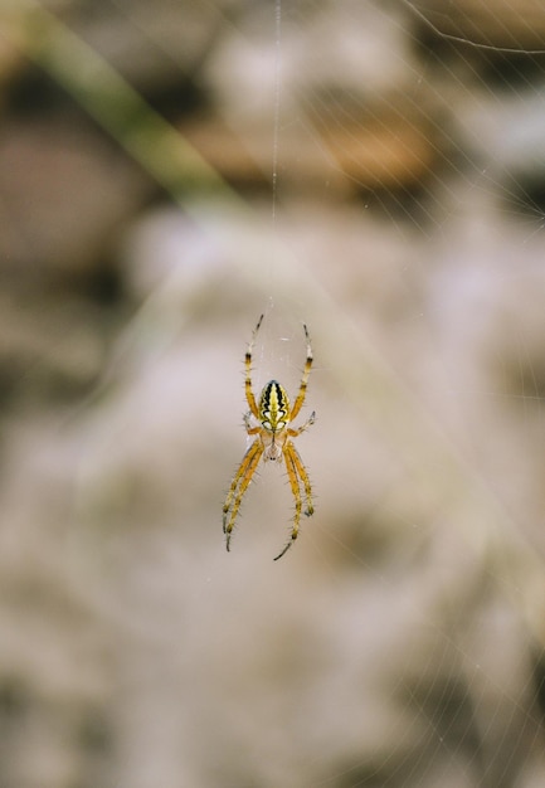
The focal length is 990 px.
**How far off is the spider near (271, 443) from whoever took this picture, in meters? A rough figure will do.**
About 0.11 meters.

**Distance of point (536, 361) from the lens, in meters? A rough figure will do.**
It's roughly 0.11 meters from the lens.

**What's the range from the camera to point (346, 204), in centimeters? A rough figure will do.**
It's 11 centimeters away.

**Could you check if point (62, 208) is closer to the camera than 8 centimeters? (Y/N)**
N

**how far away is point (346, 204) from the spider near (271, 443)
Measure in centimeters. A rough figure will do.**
It comes to 3 centimeters.

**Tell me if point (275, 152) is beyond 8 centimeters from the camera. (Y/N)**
Y

